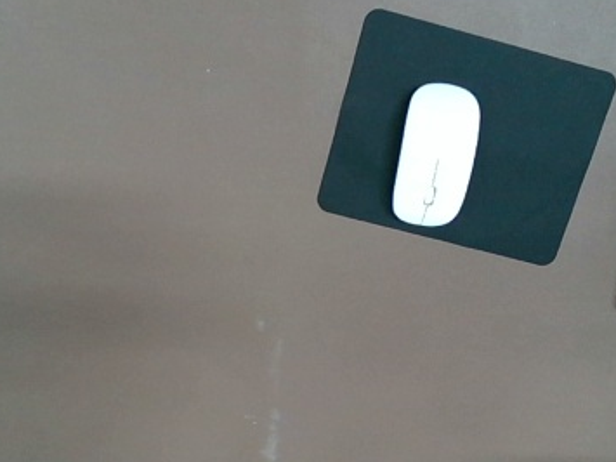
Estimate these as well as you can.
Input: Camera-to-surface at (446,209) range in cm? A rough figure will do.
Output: 54 cm
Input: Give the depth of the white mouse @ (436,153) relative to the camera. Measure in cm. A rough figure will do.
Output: 53 cm
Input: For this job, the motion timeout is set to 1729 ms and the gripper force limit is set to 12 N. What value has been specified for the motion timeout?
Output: The motion timeout has been specified as 1729 ms.
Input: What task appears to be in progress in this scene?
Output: Possibly picking up or placing a computer mouse
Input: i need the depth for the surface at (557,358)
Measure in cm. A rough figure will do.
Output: 59 cm
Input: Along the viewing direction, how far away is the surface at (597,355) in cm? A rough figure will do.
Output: 59 cm
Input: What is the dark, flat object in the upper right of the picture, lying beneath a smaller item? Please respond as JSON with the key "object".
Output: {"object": "mouse pad"}
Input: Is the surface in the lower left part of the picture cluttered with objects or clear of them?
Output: Clear of objects
